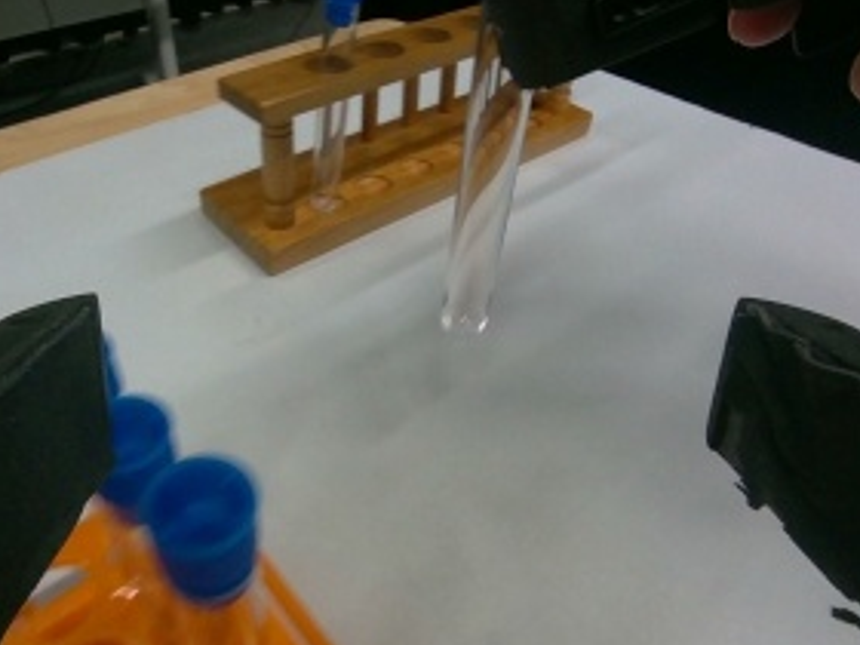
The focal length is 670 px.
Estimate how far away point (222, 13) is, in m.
2.357
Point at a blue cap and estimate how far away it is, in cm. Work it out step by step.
Location: (201, 499)
Edges: (199, 456), (199, 603)
Apparent size = 603 - 456 = 147 px
True size ≈ 2.1 cm
Distance = focal length × true size / apparent size = 670 × 2.1 / 147 = 9.6 cm
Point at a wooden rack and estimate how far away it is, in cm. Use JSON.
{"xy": [403, 152], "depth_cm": 37.7}
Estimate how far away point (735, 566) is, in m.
0.211
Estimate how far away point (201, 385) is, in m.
0.265
